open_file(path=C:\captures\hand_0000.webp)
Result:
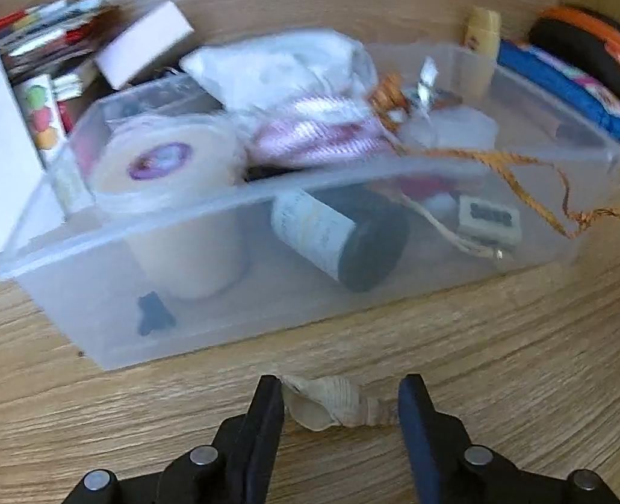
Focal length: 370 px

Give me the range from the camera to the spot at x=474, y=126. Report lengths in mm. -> That's 187 mm.
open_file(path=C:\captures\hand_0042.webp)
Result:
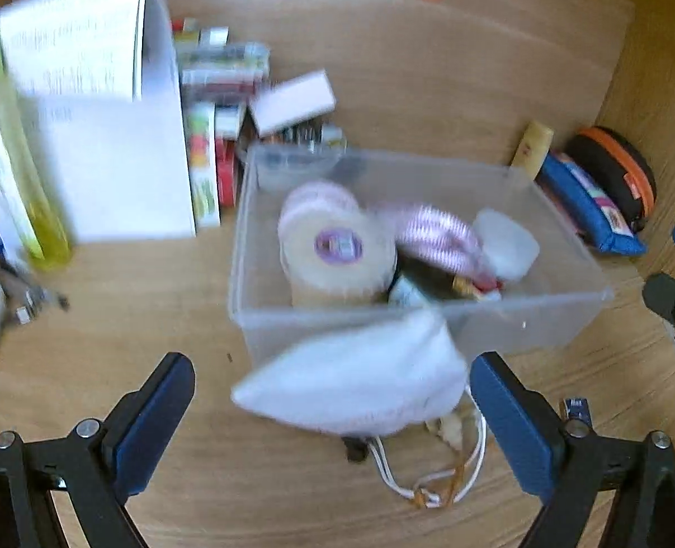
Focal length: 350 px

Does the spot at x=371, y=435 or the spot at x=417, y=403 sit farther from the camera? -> That's the spot at x=371, y=435.
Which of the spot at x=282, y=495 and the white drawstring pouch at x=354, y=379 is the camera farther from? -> That's the spot at x=282, y=495.
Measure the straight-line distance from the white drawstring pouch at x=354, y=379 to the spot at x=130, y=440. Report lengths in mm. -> Estimated: 90 mm.
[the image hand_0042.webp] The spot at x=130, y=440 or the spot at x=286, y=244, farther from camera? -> The spot at x=286, y=244 is further.
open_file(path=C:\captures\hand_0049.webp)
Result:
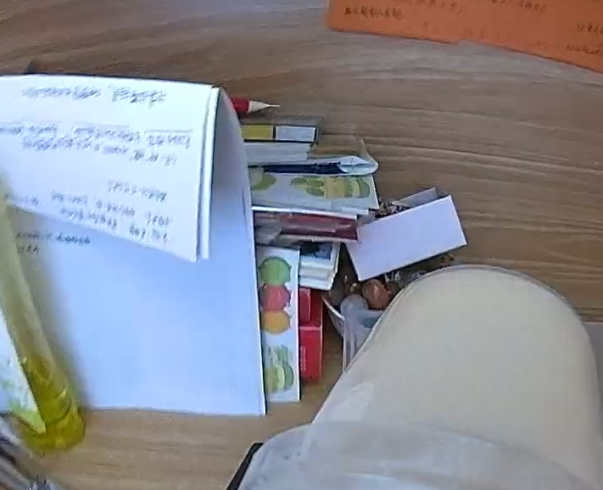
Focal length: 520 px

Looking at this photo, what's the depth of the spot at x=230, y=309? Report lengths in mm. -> Estimated at 281 mm.
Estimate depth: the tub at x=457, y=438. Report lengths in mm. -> Roughly 63 mm from the viewpoint.
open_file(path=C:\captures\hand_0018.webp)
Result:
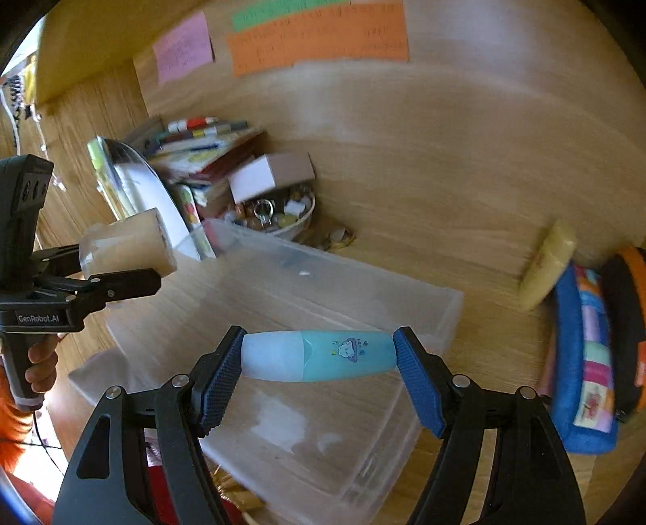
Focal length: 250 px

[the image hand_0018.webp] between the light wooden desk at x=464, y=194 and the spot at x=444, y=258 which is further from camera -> That's the spot at x=444, y=258.
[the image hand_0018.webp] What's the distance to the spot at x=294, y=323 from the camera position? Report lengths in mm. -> That's 236 mm.
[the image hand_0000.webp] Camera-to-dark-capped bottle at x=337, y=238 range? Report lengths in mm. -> Maybe 122 mm.
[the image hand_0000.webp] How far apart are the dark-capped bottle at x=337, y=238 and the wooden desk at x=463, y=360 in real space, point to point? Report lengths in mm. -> Estimated: 74 mm.
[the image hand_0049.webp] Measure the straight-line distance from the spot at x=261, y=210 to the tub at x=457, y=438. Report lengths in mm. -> ~210 mm
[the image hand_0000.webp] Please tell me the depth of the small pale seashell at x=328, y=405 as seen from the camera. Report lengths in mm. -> Around 123 mm.
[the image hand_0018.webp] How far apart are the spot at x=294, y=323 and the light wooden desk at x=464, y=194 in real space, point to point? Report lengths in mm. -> Best guess: 214 mm.
